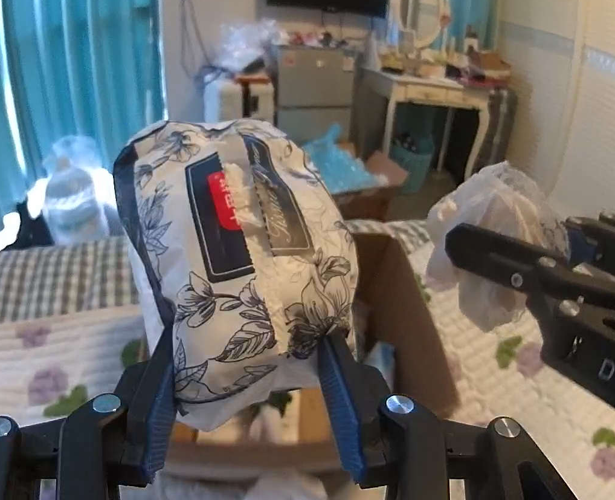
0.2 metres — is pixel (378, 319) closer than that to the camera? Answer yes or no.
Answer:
no
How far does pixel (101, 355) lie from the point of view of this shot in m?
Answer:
0.31
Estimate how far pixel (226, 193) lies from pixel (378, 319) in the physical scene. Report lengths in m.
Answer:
0.30
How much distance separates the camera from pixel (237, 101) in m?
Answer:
1.55
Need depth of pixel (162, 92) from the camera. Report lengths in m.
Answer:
1.80
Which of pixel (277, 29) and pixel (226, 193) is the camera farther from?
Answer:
pixel (277, 29)
